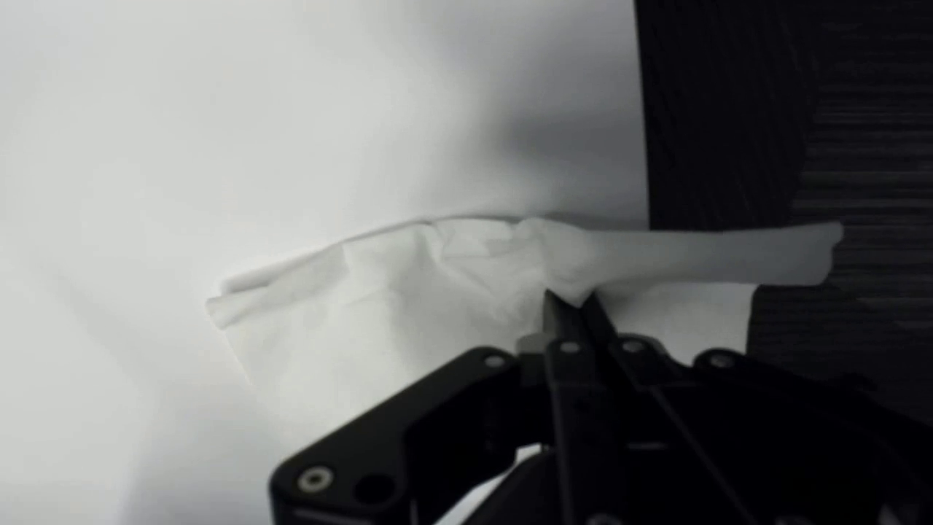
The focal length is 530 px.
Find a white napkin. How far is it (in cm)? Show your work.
Location: (419, 292)
Opposite edges: (240, 361), (840, 230)
Span in the image = √((840 - 240)² + (361 - 230)²) = 614 px
Real span ≈ 19.1 cm
Depth = focal length · real span / span in the image = 530 · 19.1 / 614 = 16.5 cm
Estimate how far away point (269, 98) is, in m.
0.149
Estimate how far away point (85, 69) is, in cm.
14.5
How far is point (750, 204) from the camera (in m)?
0.996
